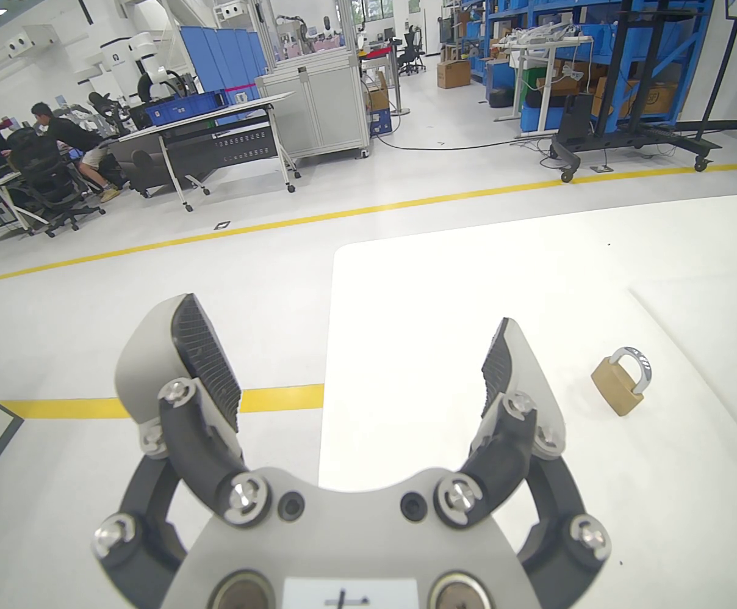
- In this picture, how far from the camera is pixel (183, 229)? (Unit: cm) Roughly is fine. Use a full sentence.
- The z-distance from the camera to pixel (183, 229) is 242 cm.
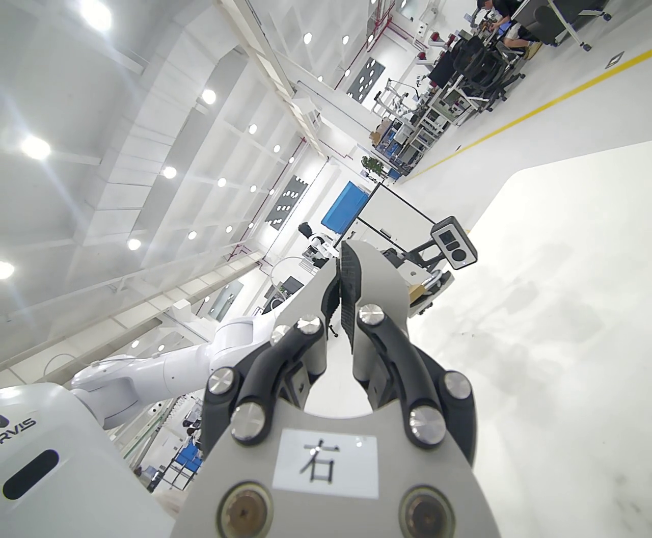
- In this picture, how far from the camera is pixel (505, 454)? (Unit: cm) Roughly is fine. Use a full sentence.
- The z-distance from the camera to pixel (505, 454) is 23 cm.
